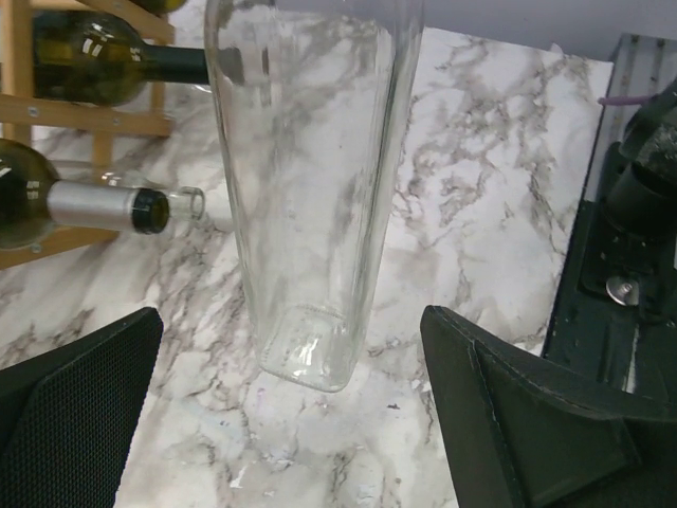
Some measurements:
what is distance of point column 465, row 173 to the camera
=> 498 millimetres.
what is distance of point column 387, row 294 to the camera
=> 416 millimetres.
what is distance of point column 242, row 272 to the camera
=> 421 millimetres.
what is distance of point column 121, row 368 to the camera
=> 113 millimetres.
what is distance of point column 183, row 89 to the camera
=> 592 millimetres.
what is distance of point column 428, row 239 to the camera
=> 450 millimetres.
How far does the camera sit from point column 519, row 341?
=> 389 millimetres.
